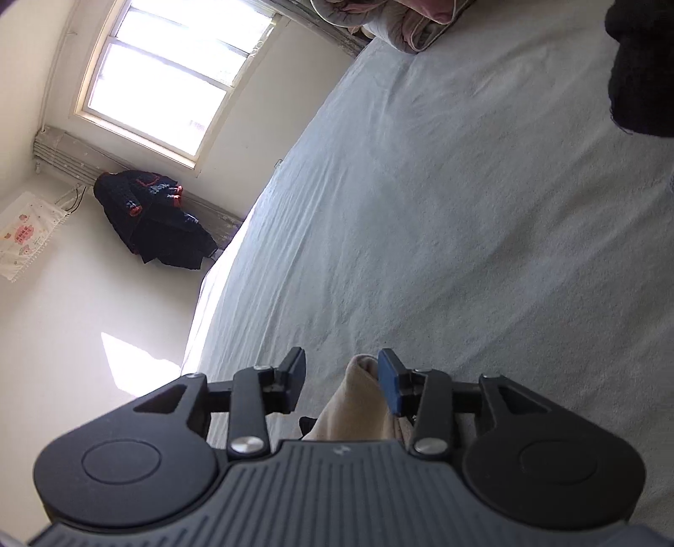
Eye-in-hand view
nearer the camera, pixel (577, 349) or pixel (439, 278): pixel (577, 349)
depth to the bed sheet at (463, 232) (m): 0.2
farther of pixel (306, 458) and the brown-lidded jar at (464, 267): Can't see any brown-lidded jar
